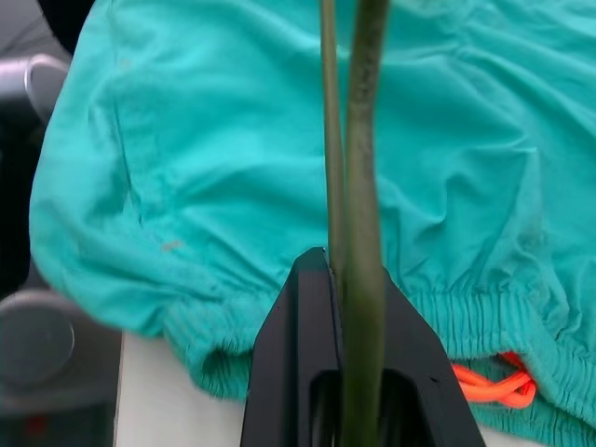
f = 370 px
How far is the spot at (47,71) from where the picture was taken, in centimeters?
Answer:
~34.3 cm
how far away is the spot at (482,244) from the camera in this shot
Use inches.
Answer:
~5.9 in
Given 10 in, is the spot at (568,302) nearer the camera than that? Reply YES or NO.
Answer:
YES
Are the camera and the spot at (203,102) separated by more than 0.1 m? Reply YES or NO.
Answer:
YES
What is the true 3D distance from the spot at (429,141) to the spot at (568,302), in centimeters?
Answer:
~9.5 cm
